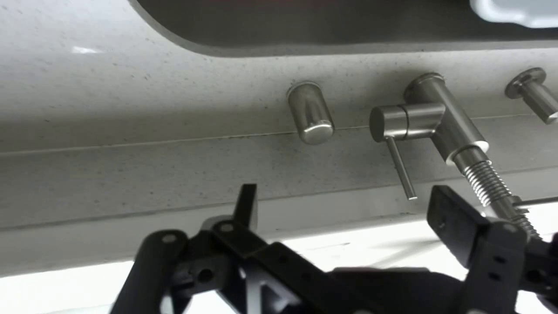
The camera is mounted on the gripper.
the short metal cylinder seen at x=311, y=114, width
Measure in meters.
I'd put it at 0.041 m.
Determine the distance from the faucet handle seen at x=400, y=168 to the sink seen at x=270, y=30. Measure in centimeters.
approx 21.9 cm
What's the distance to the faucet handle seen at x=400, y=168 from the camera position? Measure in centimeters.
Approximately 35.6 cm.
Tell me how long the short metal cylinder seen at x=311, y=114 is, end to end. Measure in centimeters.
Best guess, 7.8 cm.
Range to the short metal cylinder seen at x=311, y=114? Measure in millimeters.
It's 363 mm away.
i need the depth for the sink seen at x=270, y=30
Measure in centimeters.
The sink seen at x=270, y=30 sits about 37.8 cm away.
